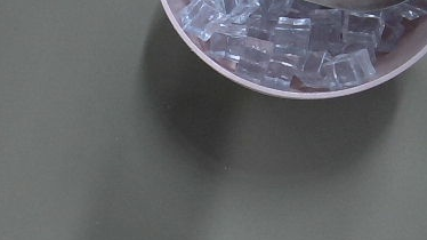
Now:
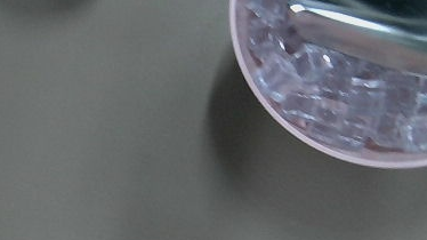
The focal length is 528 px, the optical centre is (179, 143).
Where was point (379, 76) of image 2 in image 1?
[306, 15]
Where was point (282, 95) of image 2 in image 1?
[208, 34]
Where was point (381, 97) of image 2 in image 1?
[307, 35]
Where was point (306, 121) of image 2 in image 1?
[234, 62]
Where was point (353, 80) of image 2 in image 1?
[279, 19]
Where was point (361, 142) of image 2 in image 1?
[287, 82]
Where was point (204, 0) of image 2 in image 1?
out of view
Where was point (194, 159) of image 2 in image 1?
[130, 106]
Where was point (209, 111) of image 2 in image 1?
[145, 58]
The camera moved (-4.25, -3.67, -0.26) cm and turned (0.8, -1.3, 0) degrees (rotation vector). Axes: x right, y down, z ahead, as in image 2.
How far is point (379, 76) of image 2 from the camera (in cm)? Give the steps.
Match in image 1: (306, 15)
Lens distortion: small
With the camera's turn undone = (306, 15) rotated by (-0.8, 1.3, 0) degrees = (318, 22)
Shift in x = 318 − 379 = -61 px
Pixels from centre = 318 − 179 = 139 px
Depth = (focal length × move right − pixels from centre × move ahead) / shift = (528 × (-4.25) − 139 × (-0.26)) / (-61) = (-2244 − (-36.14)) / (-61) = -2207.86 / (-61) = 36.2 cm
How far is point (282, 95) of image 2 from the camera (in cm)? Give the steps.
Match in image 1: (208, 34)
Lens distortion: small
With the camera's turn undone = (208, 34) rotated by (-0.8, 1.3, 0) degrees = (220, 42)
Shift in x = 220 − 282 = -62 px
Pixels from centre = 220 − 179 = 41 px
Depth = (focal length × move right − pixels from centre × move ahead) / shift = (528 × (-4.25) − 41 × (-0.26)) / (-62) = (-2244 − (-10.66)) / (-62) = -2233.34 / (-62) = 36.0 cm
